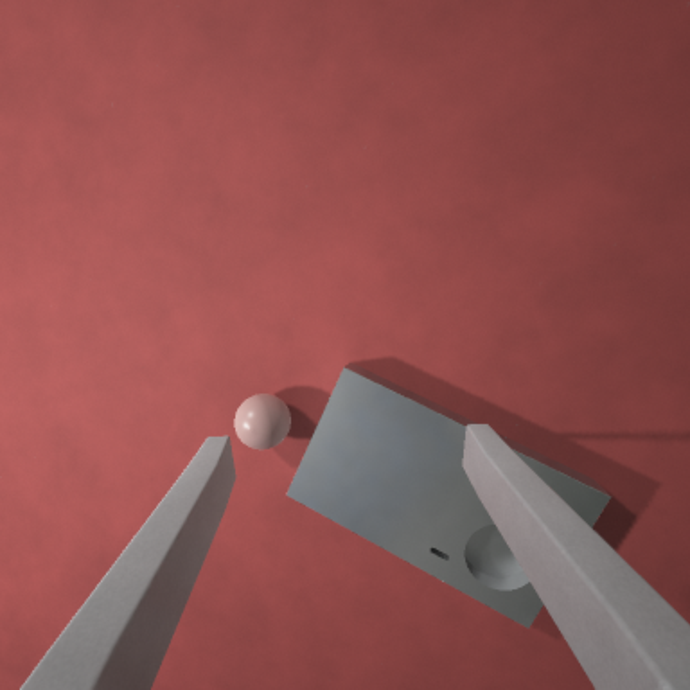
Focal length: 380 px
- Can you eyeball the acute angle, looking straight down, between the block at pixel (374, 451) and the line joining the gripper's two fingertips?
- 27°
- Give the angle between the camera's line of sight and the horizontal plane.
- 78°
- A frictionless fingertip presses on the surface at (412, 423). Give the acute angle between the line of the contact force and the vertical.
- 0°
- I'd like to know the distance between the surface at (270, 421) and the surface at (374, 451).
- 3.1 in
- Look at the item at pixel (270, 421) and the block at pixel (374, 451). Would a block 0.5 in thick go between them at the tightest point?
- Yes
